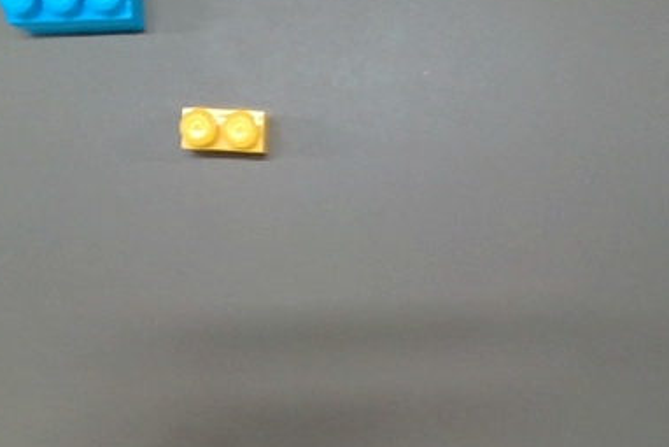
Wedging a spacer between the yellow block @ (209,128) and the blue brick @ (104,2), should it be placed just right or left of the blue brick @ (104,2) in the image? right
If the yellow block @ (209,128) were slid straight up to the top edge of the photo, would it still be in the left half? yes
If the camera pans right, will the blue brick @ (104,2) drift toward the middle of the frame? no
